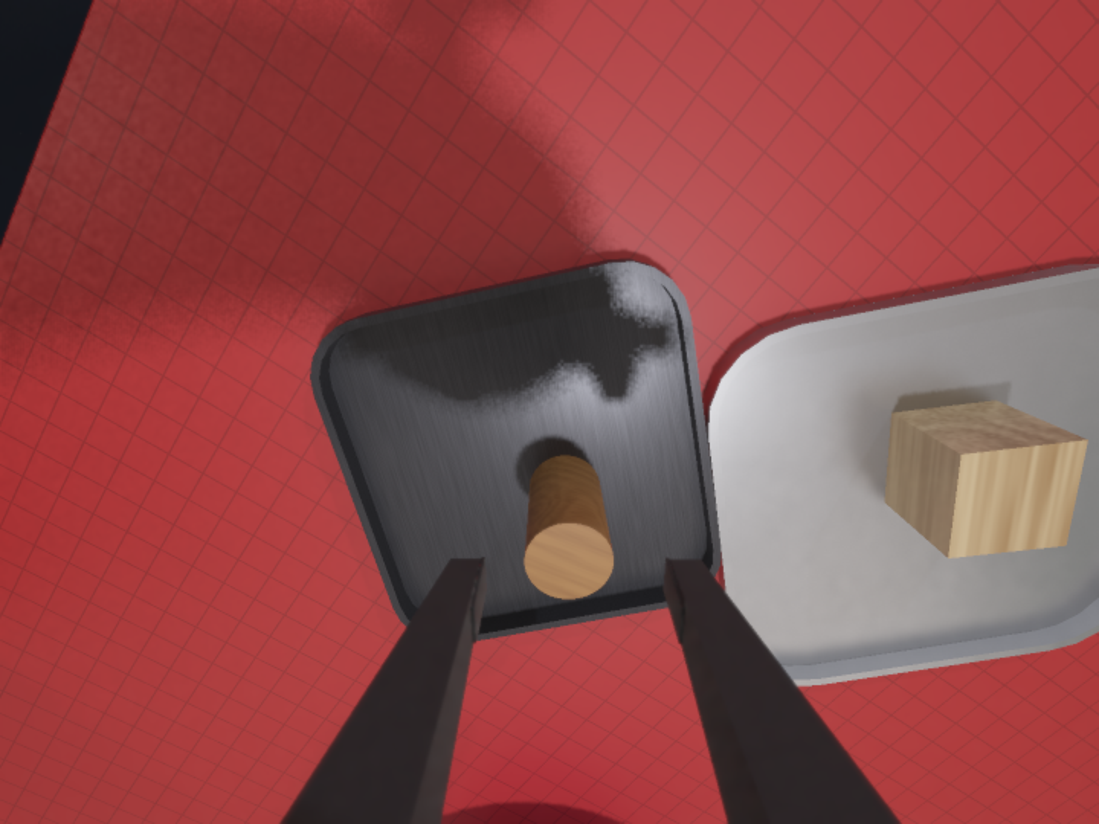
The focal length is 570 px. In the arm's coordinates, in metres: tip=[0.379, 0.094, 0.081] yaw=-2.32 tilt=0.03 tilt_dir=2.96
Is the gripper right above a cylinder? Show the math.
Cylinder: pixel (567, 530)
Where the gripper would land: (565, 431)
Offset right in the picture ~ -0.001 m
Offset up in the picture ~ -0.013 m
Picture right, in the arm's axes = (cos(yaw), sin(yaw)) = (cos(-2.32), sin(-2.32)) = (-0.681, -0.732)
Picture up, in the arm's axes = (-sin(yaw), cos(yaw)) = (0.732, -0.681)
Move = offset right * picture right + offset up * picture up = -0.001 * (-0.681, -0.732) + (-0.013) * (0.732, -0.681) = (-0.009, 0.010) m
Target = tip + move = (0.379, 0.094) + (-0.009, 0.010) = (0.370, 0.104) m
Length of the move = sqrt((-0.009)**2 + 0.010**2) = 0.013 m
Lined up (within 0.02 m)? 0.013 < 0.02, so yes
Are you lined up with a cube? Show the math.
Cube: pixel (983, 478)
Where the gripper would land: (565, 431)
Offset right in the picture ~ 0.141 m
Offset up in the picture ~ -0.003 m
Picture right, in the arm's axes = (cos(yaw), sin(yaw)) = (cos(-2.32), sin(-2.32)) = (-0.681, -0.732)
Picture up, in the arm's axes = (-sin(yaw), cos(yaw)) = (0.732, -0.681)
Move = offset right * picture right + offset up * picture up = 0.141 * (-0.681, -0.732) + (-0.003) * (0.732, -0.681) = (-0.098, -0.101) m
Target = tip + move = (0.379, 0.094) + (-0.098, -0.101) = (0.281, -0.007) m
Length of the move = sqrt((-0.098)**2 + (-0.101)**2) = 0.141 m
Lined up (within 0.02 m)? 0.141 >= 0.02, so no
